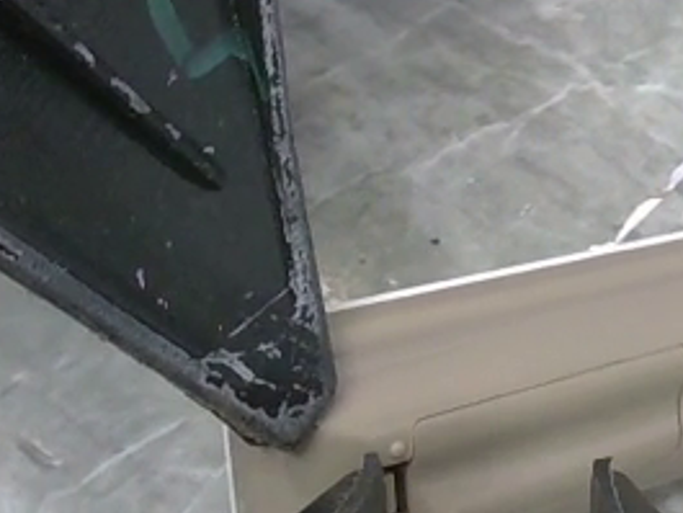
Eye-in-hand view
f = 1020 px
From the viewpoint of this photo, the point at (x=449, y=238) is 0.226 meters away.
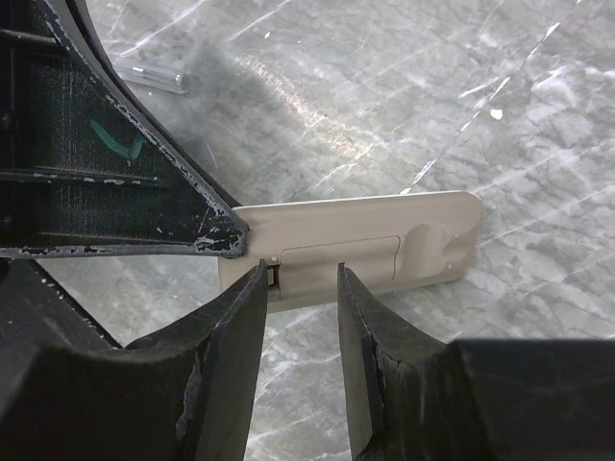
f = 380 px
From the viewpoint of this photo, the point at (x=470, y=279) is 0.215 meters away.
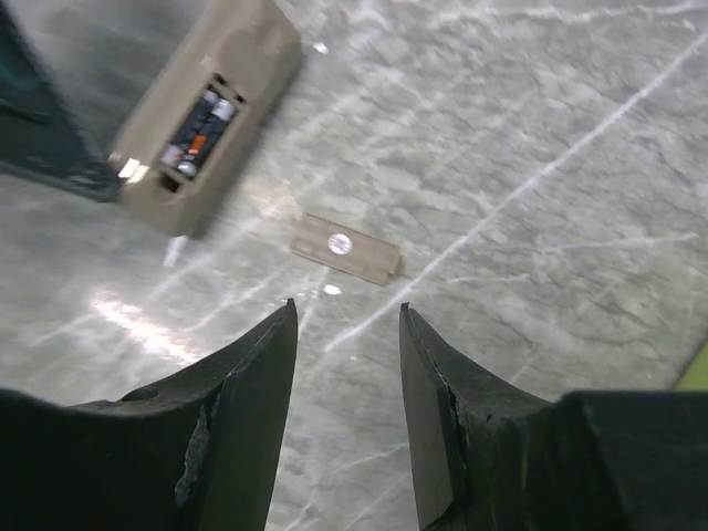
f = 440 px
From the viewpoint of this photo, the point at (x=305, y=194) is 0.244 meters away.
